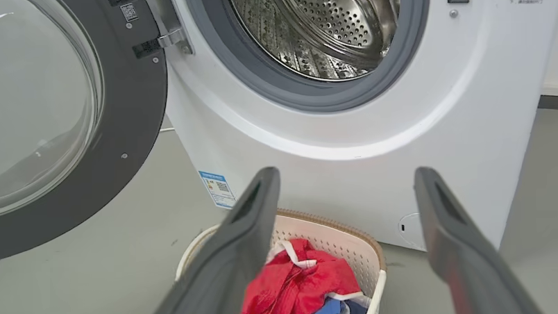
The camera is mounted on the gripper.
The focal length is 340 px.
Find a door. Give the pixel, then the depth in centimeters. <139, 99>, 54.6 cm
